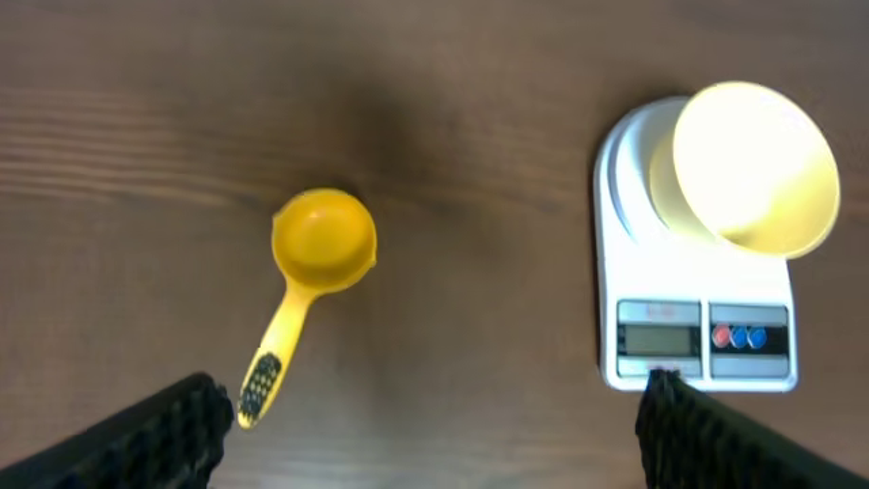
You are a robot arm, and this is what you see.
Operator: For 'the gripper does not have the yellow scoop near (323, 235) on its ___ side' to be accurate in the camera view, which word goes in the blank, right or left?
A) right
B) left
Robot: A
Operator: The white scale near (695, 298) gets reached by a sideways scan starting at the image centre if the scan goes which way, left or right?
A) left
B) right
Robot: B
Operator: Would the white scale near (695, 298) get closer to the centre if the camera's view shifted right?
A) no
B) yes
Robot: B
